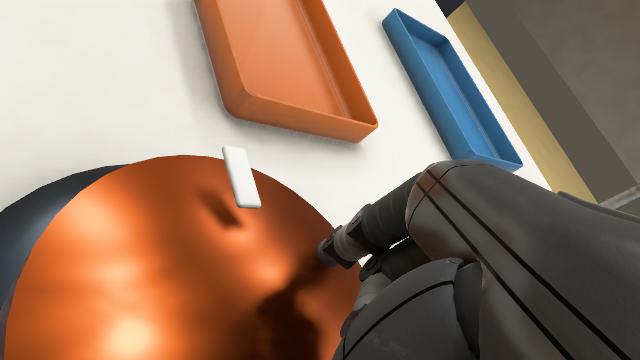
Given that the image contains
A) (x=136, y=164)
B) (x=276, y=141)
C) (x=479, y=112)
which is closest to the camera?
(x=136, y=164)

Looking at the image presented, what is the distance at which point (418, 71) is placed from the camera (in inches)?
20.42

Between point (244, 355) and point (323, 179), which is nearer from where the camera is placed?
point (244, 355)

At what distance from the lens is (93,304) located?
0.393 ft

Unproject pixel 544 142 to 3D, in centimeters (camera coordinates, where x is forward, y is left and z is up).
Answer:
(408.4, -201.9, 33.7)

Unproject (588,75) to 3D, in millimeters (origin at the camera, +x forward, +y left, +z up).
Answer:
(6900, -4079, 1587)

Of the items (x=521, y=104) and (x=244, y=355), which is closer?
(x=244, y=355)

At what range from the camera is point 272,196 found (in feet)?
0.62

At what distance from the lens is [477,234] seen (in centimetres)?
8.0

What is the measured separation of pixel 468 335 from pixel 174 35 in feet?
0.92

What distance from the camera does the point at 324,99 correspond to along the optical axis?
1.217ft

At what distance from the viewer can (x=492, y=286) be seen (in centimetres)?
6.8

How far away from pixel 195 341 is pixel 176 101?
0.567ft

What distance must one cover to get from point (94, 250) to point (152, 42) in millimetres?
186

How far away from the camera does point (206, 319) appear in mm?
130

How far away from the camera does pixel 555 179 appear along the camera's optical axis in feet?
11.97

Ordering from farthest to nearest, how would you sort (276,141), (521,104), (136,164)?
(521,104) → (276,141) → (136,164)

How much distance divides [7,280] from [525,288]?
0.478 feet

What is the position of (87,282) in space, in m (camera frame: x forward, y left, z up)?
(0.123, 0.063, -0.028)

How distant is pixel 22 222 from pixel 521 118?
4.33m

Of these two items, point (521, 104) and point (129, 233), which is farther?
point (521, 104)

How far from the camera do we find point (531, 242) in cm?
6.8

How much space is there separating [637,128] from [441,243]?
774.4 centimetres
